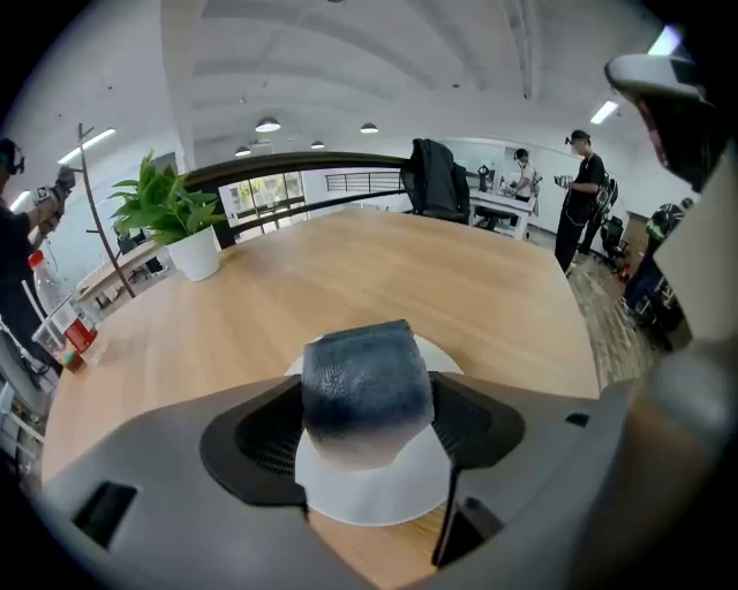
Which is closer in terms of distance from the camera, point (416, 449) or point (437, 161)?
point (416, 449)

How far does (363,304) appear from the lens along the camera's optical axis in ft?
0.728

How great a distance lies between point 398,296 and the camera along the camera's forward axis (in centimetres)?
23.3

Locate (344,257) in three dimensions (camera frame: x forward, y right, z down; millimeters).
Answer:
(338, -47, -70)

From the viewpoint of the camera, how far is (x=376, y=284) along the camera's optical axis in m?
0.259

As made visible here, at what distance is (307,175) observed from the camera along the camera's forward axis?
6.966m

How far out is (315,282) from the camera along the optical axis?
26.7cm

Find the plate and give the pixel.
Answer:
(371,485)

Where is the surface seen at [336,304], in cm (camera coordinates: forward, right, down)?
(22.3, -4.1, 1.5)

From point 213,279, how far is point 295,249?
19.2 cm

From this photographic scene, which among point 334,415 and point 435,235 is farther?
point 435,235

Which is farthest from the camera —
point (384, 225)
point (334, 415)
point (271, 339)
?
point (384, 225)

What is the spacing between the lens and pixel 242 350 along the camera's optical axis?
0.163 meters

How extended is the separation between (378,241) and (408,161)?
3.392 feet

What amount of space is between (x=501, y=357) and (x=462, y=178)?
1.429m

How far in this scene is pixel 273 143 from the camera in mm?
4539

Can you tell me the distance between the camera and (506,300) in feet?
0.713

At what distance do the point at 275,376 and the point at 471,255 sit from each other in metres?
0.398
